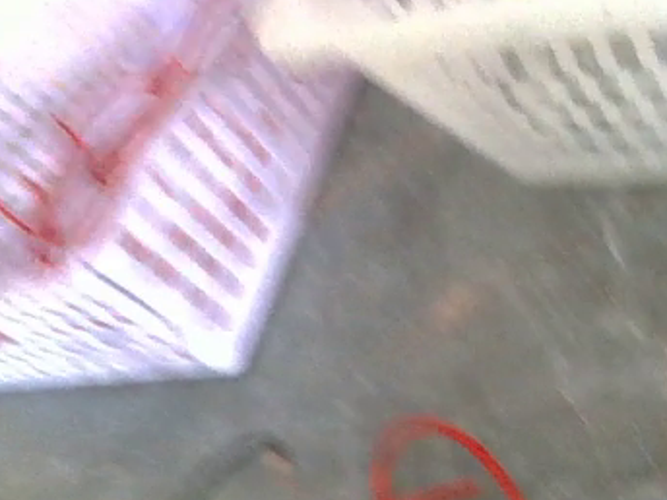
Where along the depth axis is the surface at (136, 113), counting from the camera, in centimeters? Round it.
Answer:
55 cm
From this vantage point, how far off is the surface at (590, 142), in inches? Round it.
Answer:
9 in
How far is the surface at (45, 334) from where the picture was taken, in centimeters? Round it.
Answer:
32 cm
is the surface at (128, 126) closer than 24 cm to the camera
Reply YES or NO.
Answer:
NO
